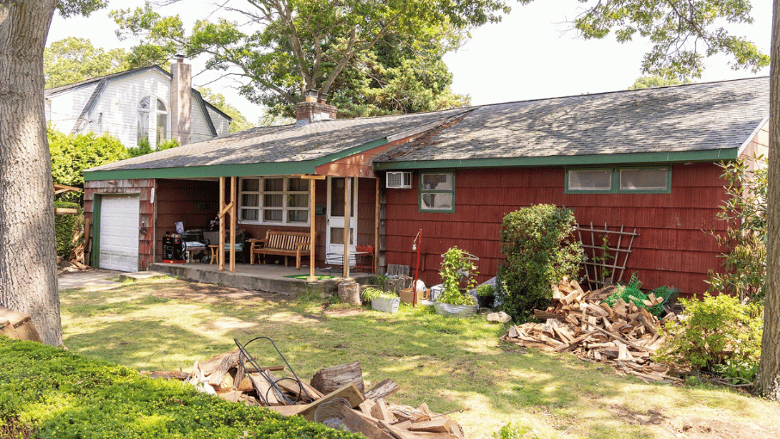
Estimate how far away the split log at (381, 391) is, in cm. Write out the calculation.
Edge pixels: (365, 399), (395, 381)
True size: about 27.4 cm
Size in pixels = sqrt((395 - 365)^2 + (399 - 381)^2) = 35 px
Focal length: about 570 px
Depth = focal length * true size / size in pixels = 570 * 27.4 / 35 = 446.2 cm
